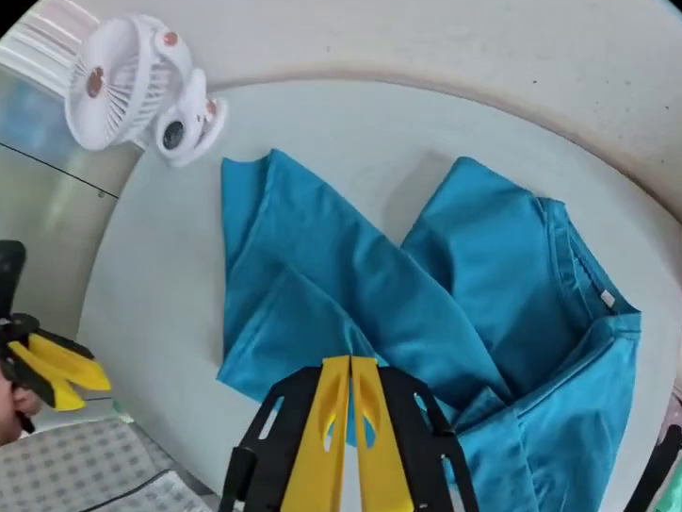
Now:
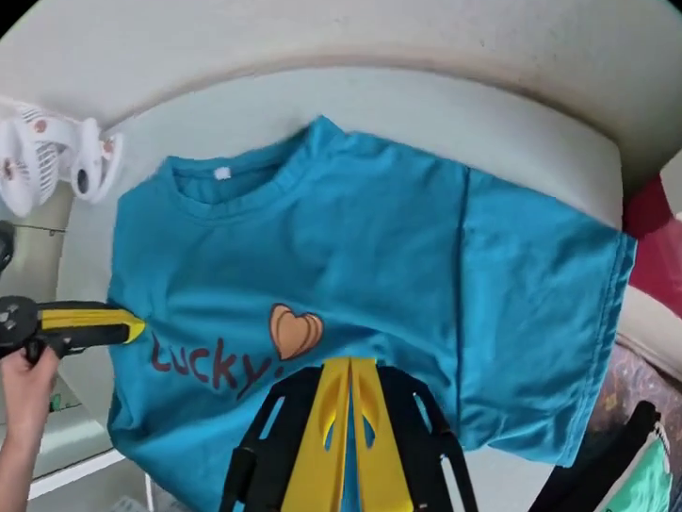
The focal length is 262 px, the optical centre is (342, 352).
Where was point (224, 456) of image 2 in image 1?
hidden
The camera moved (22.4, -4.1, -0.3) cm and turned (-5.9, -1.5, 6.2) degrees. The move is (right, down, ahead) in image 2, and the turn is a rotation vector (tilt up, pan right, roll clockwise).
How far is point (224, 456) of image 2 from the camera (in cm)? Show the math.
Match in image 1: hidden, so can't triangulate
Depth by eye ≈ 24.4 cm
